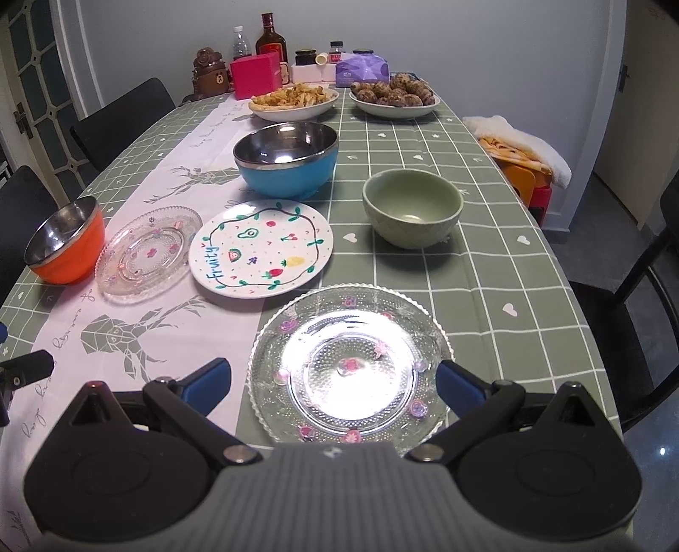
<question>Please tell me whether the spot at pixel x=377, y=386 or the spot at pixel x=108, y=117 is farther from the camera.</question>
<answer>the spot at pixel x=108, y=117</answer>
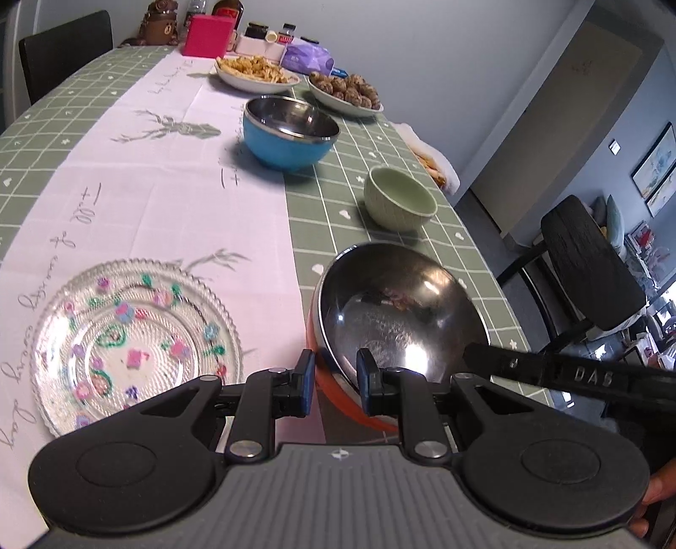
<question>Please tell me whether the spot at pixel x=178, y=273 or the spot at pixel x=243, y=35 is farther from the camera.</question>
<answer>the spot at pixel x=243, y=35</answer>
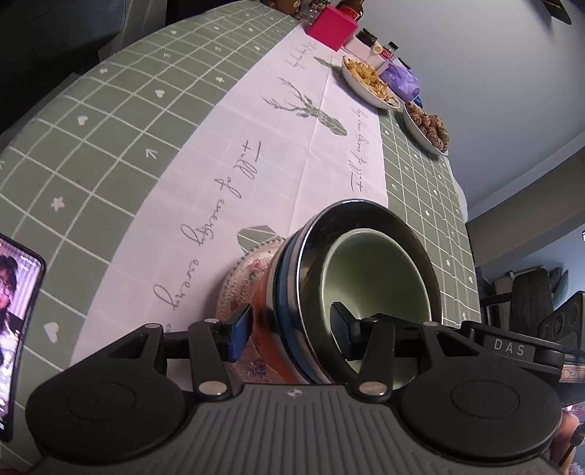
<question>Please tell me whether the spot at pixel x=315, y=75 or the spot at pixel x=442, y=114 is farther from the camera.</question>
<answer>the spot at pixel x=442, y=114</answer>
